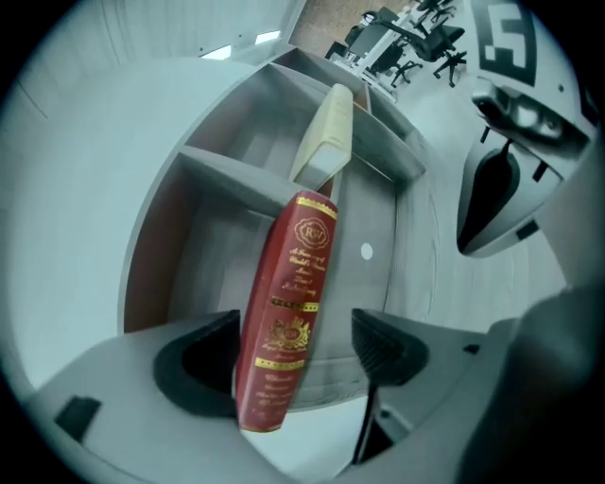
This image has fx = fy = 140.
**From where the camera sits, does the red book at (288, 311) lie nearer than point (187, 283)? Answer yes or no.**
Yes

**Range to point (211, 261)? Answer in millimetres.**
237

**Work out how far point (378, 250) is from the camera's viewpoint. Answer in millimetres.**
412

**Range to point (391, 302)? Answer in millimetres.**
373

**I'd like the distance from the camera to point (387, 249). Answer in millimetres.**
427

